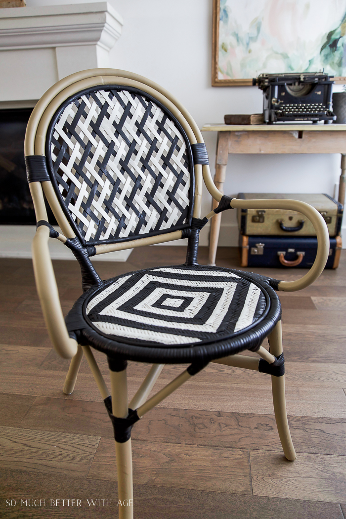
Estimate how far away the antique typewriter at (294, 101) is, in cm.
171.4
